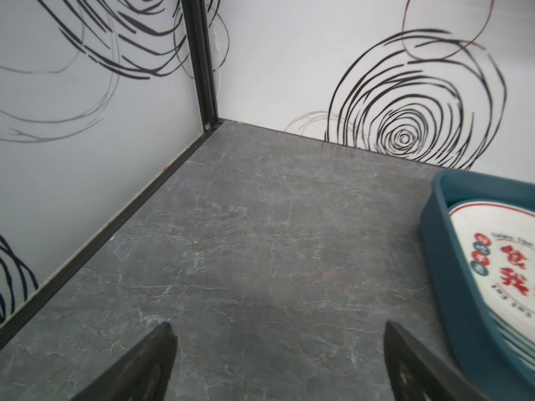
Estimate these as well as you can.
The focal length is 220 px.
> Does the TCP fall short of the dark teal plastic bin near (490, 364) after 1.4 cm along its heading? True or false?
true
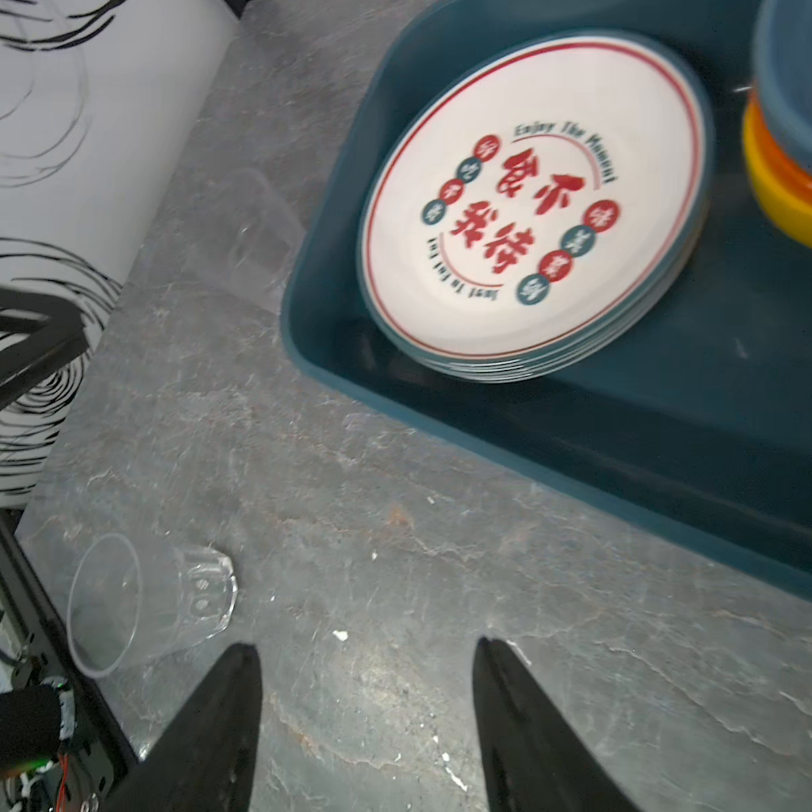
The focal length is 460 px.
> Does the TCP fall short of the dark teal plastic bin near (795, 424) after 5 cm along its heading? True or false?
true
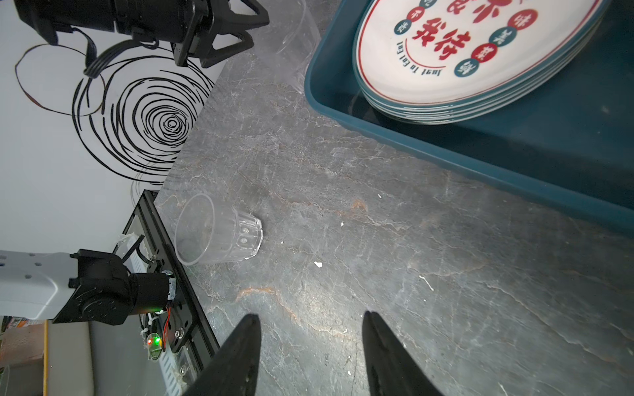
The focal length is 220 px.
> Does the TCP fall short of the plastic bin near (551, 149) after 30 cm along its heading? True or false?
false
